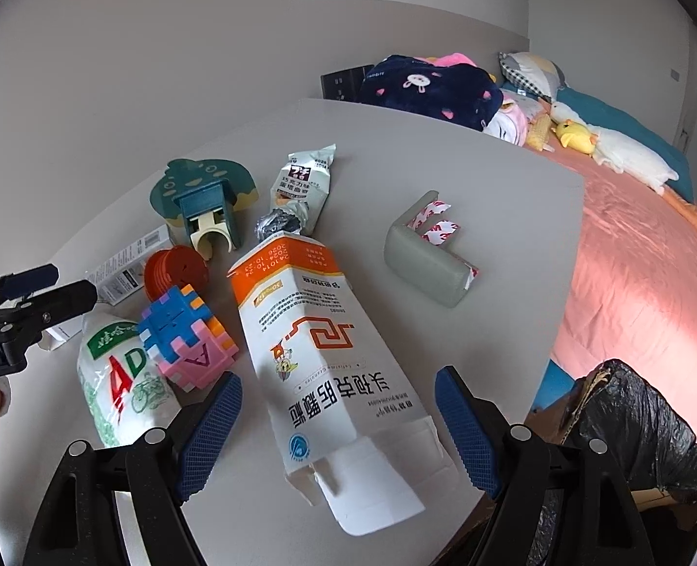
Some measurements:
> Could you estimate how far the surface at column 96, row 326 is from the camera?
[A] 0.125 m
[B] 0.065 m
A
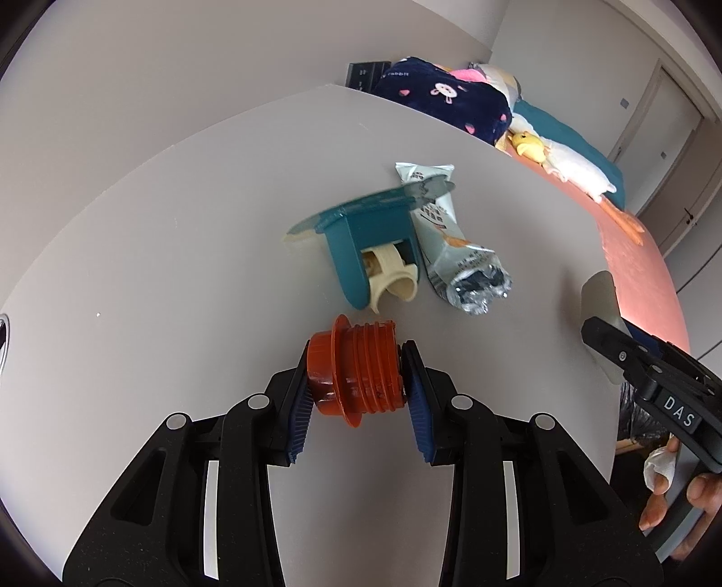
> Could you estimate how far the surface at column 484, row 428 is from the camera?
[A] 0.065 m
[B] 0.030 m
[C] 0.044 m
[D] 0.020 m
A
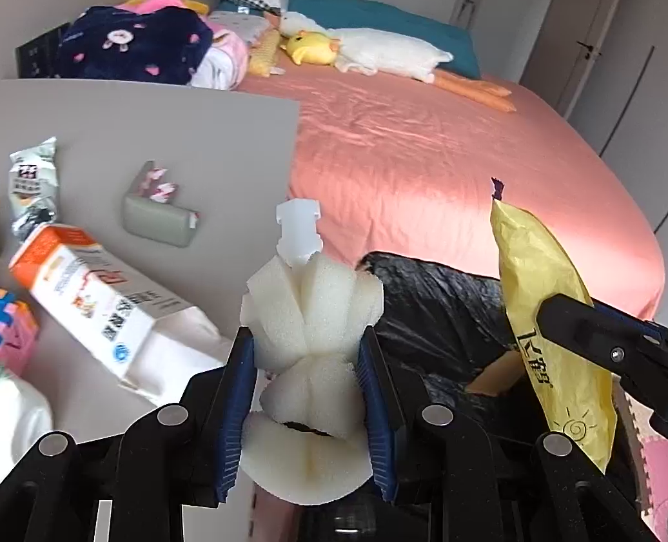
> Could you estimate how far the surface at column 422, row 144 is from the camera?
[A] 1.138 m
[B] 2.402 m
A
